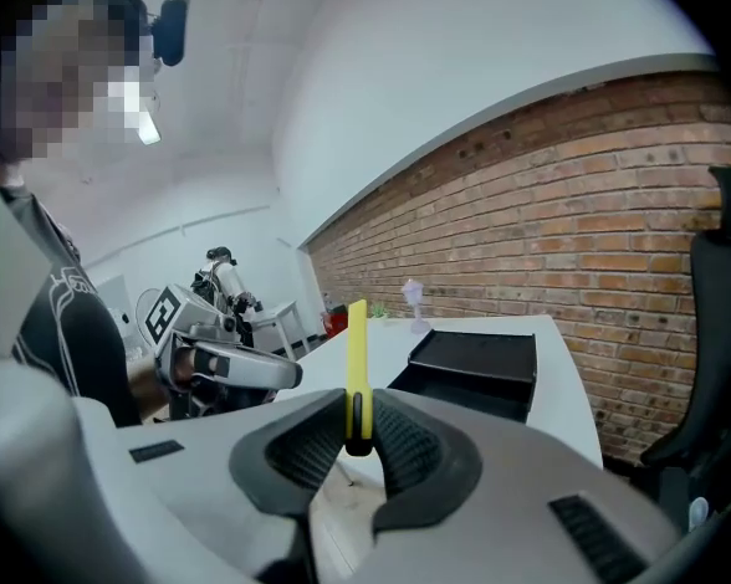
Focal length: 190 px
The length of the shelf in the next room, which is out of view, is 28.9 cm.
Q1. In this picture, how far from the camera is the point at column 321, row 189 in mm?
A1. 1340 mm.

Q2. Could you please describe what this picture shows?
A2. A gripper holds a slim yellow object near a white table with an open black case on it, in a room with a brick wall and a person standing to the left.

Q3. distance camera the point at column 358, row 354
Use mm.
A3. 122 mm.

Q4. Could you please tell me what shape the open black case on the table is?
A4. Rectangular

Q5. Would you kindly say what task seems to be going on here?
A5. Handling an object with a gripper

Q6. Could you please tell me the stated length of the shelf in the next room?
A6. 28.9 cm

